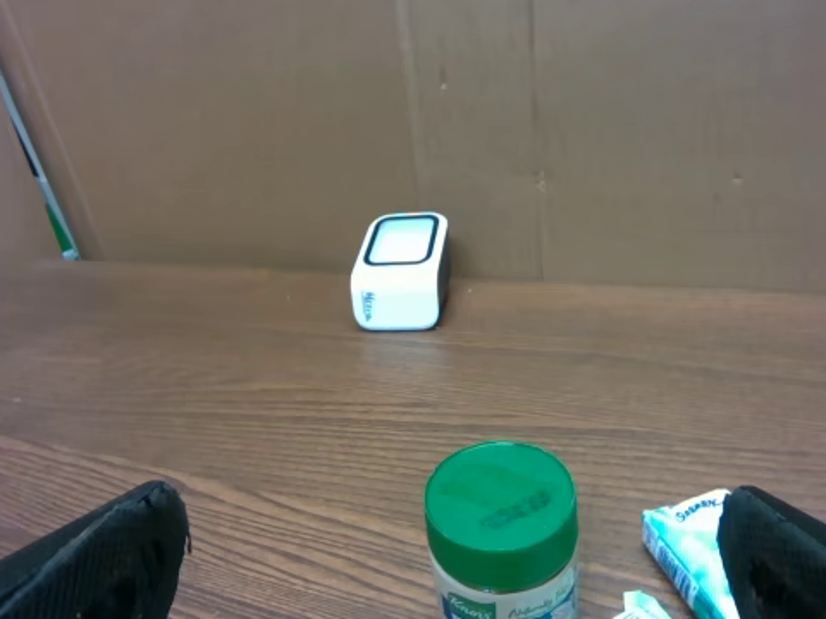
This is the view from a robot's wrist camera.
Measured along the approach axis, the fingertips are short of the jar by 114 millimetres.
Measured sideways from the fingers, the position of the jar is 19 millimetres to the right.
